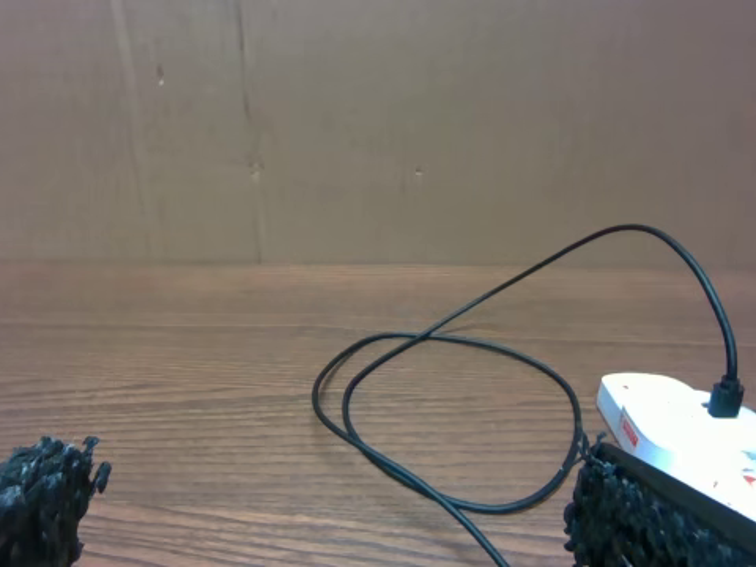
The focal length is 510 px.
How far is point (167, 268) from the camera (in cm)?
62.8
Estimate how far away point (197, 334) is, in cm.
48.9
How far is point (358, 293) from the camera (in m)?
0.549
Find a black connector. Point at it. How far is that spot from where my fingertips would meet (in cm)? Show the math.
Where the fingertips would meet: pixel (334, 469), depth: about 9.5 cm
Black connector: pixel (726, 392), depth: about 29.8 cm
Ahead = object depth - fingertip depth = 29.8 - 9.5 = 20.3 cm
Right of the fingertips: about 23.0 cm
Down from the fingertips: about 3.1 cm
Total distance = sqrt(ahead^2 + right^2 + down^2) = sqrt(20.3^2 + 23.0^2 + 3.1^2) = 30.8 cm
